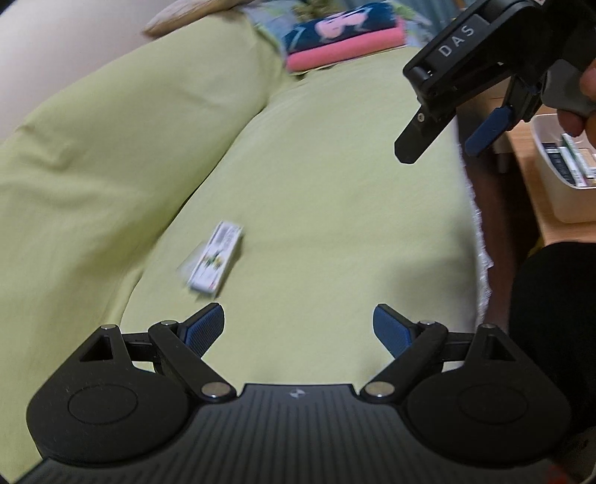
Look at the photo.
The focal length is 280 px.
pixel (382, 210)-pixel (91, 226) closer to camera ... pixel (382, 210)
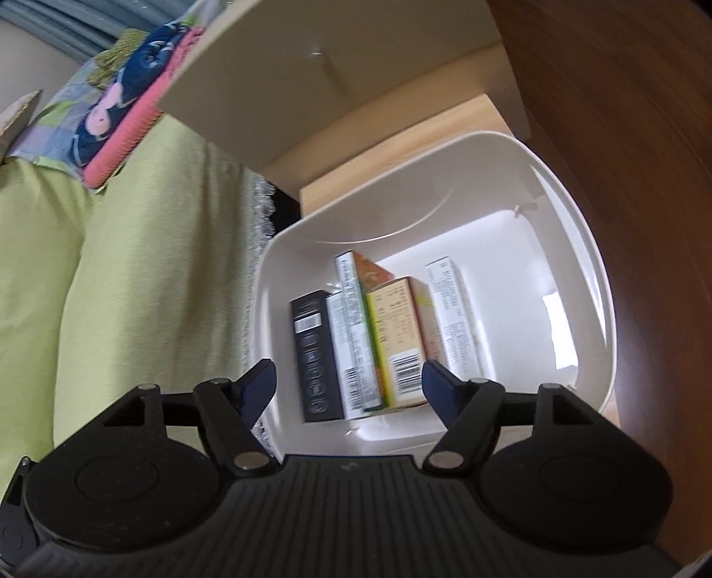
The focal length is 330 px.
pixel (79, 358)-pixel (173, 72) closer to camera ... pixel (79, 358)
